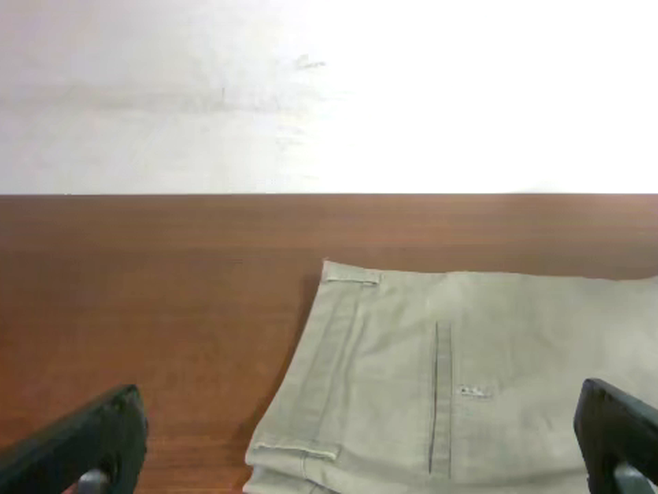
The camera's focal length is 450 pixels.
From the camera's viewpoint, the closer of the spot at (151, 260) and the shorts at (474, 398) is the shorts at (474, 398).
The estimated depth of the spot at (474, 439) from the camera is 28.1 cm.
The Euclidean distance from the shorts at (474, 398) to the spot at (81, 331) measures 32.6 cm.
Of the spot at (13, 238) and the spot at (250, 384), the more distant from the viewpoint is the spot at (13, 238).
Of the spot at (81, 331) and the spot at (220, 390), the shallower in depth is the spot at (220, 390).
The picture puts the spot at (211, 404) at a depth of 31.7 cm.
